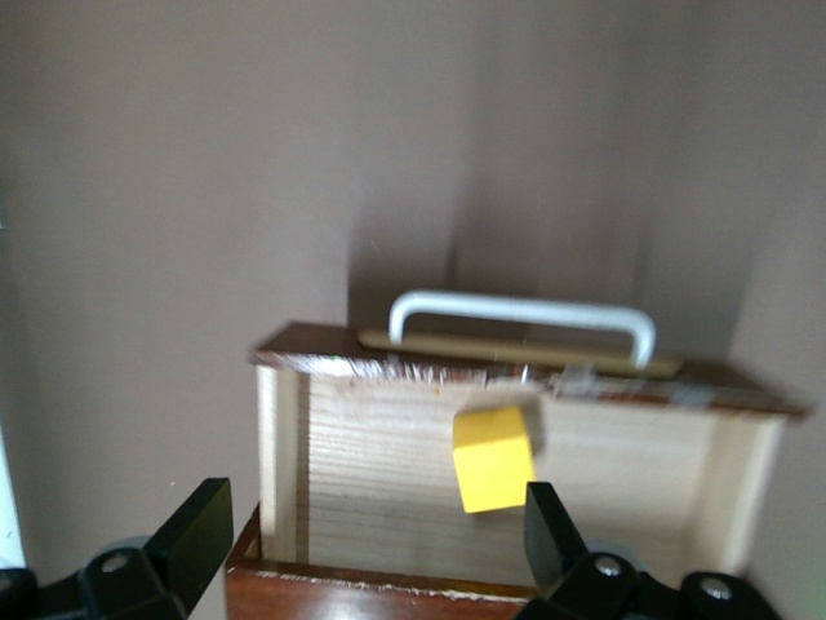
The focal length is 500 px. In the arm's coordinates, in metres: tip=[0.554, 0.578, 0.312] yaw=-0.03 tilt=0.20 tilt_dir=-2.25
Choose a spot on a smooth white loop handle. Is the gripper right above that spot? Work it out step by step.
Smooth white loop handle: at (434, 302)
Where the gripper would land: (442, 282)
Error right in the image ~ 0.003 m
Error up in the image ~ 0.020 m, after correcting for the viewing angle (in raw pixels, the point is below the landing spot)
Image right, in the arm's axes = (cos(yaw), sin(yaw)) = (cos(-0.03), sin(-0.03)) = (1.000, -0.030)
Image up, in the arm's axes = (-sin(yaw), cos(yaw)) = (0.030, 1.000)
Move = error right * image right + error up * image up = 0.003 * (1.000, -0.030) + 0.020 * (0.030, 1.000) = (0.004, 0.020) m
New position = tip + move = (0.554, 0.578) + (0.004, 0.020) = (0.558, 0.598) m
Length of the move = sqrt(0.004**2 + 0.020**2) = 0.02040 m
Lined up (within 0.02 m)? 0.02040 >= 0.02, so no
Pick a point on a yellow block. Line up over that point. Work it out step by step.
Yellow block: at (492, 442)
Where the gripper would land: (442, 282)
Error right in the image ~ 0.043 m
Error up in the image ~ -0.075 m
Image right, in the arm's axes = (cos(yaw), sin(yaw)) = (cos(-0.03), sin(-0.03)) = (1.000, -0.030)
Image up, in the arm's axes = (-sin(yaw), cos(yaw)) = (0.030, 1.000)
Move = error right * image right + error up * image up = 0.043 * (1.000, -0.030) + (-0.075) * (0.030, 1.000) = (0.041, -0.076) m
New position = tip + move = (0.554, 0.578) + (0.041, -0.076) = (0.595, 0.502) m
Length of the move = sqrt(0.041**2 + (-0.076)**2) = 0.086 m
Lined up before the move (within 0.02 m)? 0.086 >= 0.02, so no
